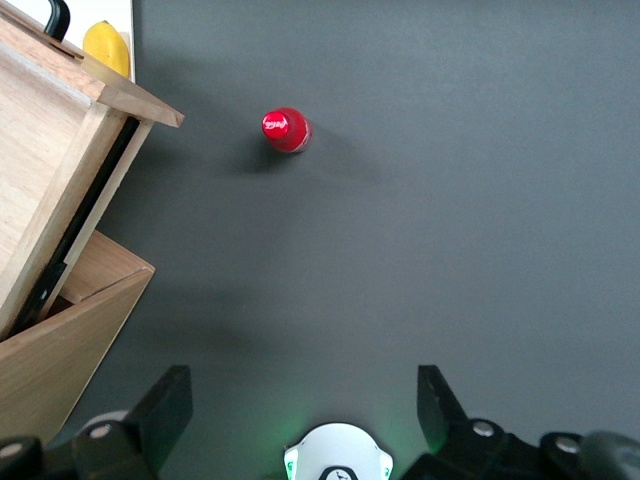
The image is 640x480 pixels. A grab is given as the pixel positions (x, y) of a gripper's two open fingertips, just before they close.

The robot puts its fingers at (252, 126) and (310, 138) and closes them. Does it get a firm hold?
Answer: Yes

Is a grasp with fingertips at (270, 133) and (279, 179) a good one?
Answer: No

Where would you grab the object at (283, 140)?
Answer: [[282, 161], [284, 94]]

